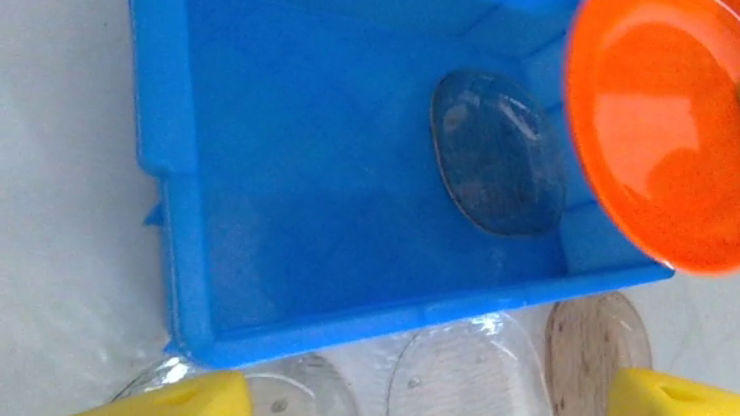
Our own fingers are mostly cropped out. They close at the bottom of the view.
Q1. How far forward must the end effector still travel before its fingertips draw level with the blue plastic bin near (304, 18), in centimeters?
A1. 30.9 centimeters

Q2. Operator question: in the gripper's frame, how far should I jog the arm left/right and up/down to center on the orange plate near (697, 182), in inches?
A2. Right: 5.3 inches, then down: 1.1 inches

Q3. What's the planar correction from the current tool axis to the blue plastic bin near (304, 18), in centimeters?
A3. Left: 8.4 centimeters, then up: 3.4 centimeters

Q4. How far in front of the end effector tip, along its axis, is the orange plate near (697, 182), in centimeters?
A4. 16.7 centimeters

